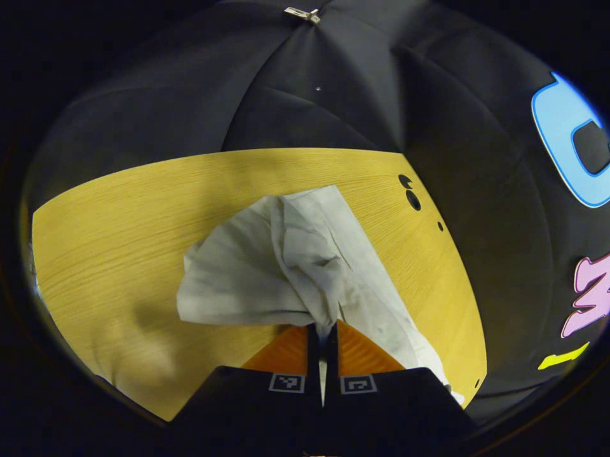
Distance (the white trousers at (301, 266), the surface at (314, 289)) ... 24 millimeters
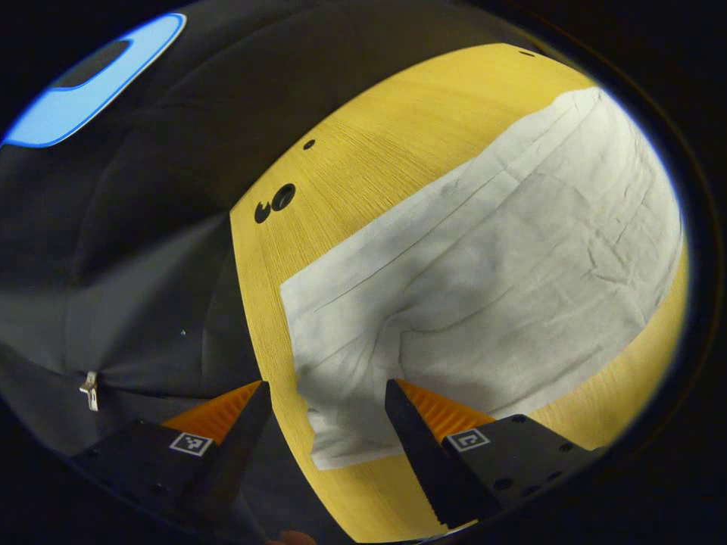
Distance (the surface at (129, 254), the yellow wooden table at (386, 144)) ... 514 millimeters
